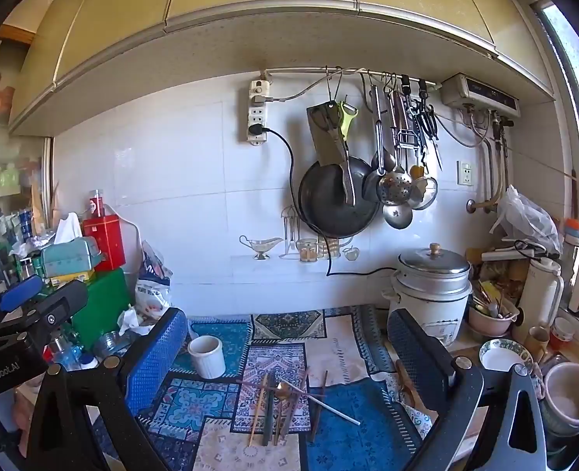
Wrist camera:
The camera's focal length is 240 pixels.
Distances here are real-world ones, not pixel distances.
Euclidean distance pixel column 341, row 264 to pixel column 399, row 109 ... 507 mm.
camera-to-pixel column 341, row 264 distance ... 745 mm.
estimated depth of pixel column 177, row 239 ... 725 mm.
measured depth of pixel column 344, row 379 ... 522 mm.
